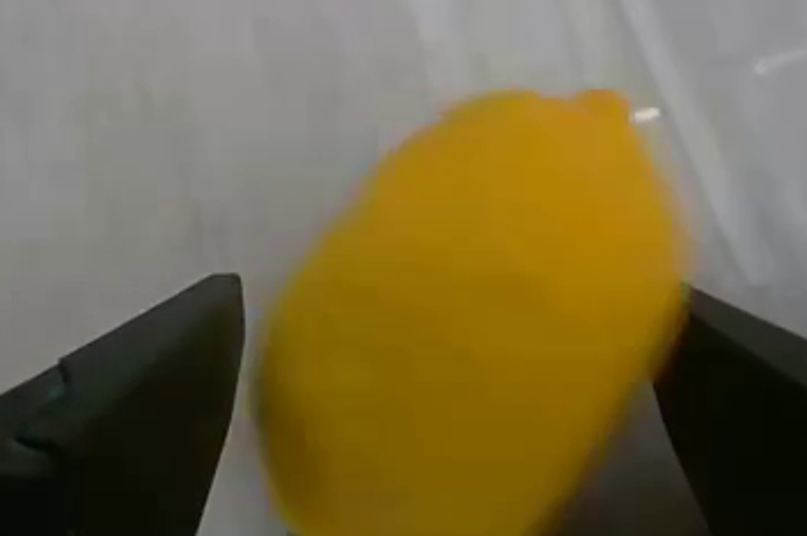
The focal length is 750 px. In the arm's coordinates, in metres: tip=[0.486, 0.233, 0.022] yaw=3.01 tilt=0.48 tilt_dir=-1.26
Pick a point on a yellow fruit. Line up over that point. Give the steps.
Yellow fruit: pixel (473, 330)
Where the gripper would land: (451, 303)
Error right in the picture ~ 0.005 m
Error up in the picture ~ -0.001 m
Picture right, in the arm's axes = (cos(yaw), sin(yaw)) = (cos(3.01), sin(3.01)) = (-0.991, 0.131)
Picture up, in the arm's axes = (-sin(yaw), cos(yaw)) = (-0.131, -0.991)
Move = error right * picture right + error up * picture up = 0.005 * (-0.991, 0.131) + (-0.001) * (-0.131, -0.991) = (-0.005, 0.002) m
Target = tip + move = (0.486, 0.233) + (-0.005, 0.002) = (0.481, 0.235) m
Length of the move = sqrt((-0.005)**2 + 0.002**2) = 0.005 m
Lined up already (within 0.02 m)? 0.005 < 0.02, so yes
